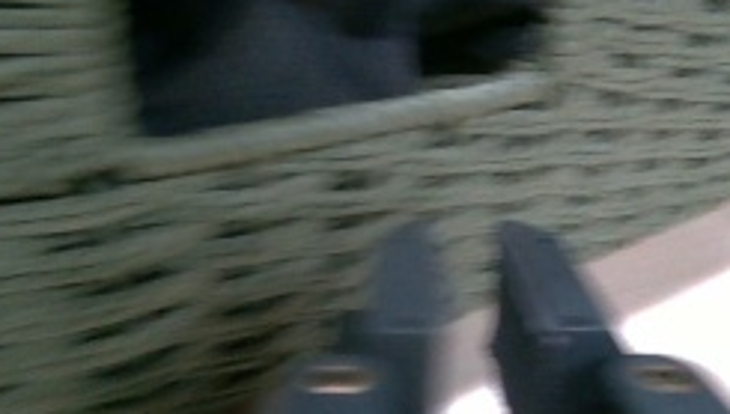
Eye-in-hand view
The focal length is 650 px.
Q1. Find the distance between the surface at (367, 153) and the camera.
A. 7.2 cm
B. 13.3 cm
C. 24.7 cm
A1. B

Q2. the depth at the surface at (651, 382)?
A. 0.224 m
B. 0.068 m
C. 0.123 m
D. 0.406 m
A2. B

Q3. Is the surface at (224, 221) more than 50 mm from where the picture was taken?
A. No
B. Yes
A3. B

